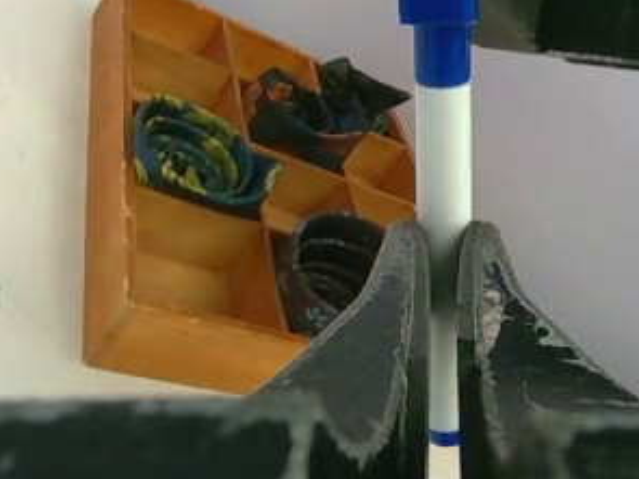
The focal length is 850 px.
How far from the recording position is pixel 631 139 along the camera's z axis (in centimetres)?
69.8

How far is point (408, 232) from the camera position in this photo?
5.41 inches

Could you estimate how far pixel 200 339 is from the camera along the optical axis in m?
0.449

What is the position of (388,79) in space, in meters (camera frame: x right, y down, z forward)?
(0.065, -0.152, 0.792)

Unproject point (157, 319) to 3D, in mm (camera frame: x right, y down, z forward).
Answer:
(-76, 37, 433)

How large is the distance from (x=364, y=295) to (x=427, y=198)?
0.031 metres

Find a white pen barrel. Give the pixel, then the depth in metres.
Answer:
(442, 146), 0.132 metres

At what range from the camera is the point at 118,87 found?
1.824 ft

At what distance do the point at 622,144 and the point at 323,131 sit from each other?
0.269m

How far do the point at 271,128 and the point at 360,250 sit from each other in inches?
4.73

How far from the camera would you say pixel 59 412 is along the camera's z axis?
0.038 meters

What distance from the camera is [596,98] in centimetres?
70.3

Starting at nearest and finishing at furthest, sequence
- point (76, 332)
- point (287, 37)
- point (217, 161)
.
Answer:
1. point (76, 332)
2. point (217, 161)
3. point (287, 37)

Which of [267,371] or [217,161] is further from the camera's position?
[217,161]

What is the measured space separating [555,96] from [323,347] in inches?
26.44

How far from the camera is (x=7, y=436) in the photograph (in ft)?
0.122

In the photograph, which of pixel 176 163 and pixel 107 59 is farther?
pixel 107 59

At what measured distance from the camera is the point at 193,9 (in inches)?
27.04
